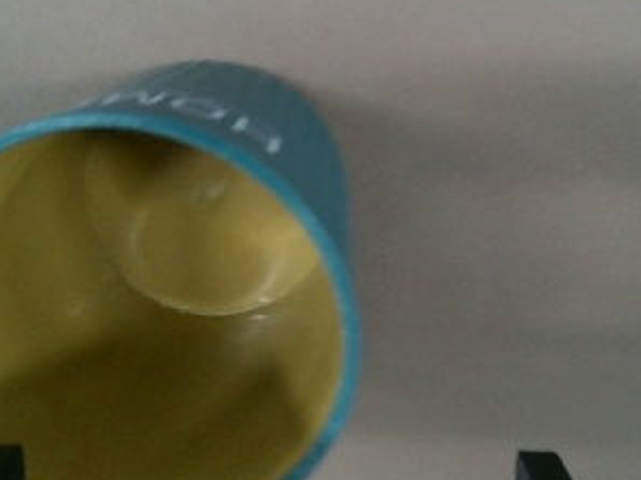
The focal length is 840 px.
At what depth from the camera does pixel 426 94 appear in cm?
23.1

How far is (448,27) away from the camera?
8.83 inches

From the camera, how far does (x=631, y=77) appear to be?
0.746 feet

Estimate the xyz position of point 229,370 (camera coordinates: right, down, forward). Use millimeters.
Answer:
(-24, 34, 228)

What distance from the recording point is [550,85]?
0.229 meters

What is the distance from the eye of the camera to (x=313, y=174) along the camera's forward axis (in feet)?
0.608

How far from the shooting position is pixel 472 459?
268 mm

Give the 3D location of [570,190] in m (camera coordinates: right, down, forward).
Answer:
(0.071, -0.014, 0.239)

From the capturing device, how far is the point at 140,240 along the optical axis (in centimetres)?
24.8

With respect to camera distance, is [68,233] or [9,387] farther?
[68,233]

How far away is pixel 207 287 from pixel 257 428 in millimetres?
66

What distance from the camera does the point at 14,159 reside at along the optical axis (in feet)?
0.631

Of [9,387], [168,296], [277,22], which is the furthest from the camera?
[168,296]

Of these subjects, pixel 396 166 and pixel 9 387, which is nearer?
pixel 9 387

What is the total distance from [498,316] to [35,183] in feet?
0.446

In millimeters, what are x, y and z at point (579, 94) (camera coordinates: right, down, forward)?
(72, -41, 229)

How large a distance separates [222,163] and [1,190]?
0.221ft

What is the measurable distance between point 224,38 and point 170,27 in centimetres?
1.5

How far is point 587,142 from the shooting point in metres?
0.234

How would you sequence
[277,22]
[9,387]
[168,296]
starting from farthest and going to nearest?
[168,296]
[277,22]
[9,387]

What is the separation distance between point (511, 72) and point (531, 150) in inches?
0.91

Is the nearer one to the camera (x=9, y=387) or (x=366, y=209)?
(x=9, y=387)

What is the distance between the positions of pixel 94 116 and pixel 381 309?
0.124 metres
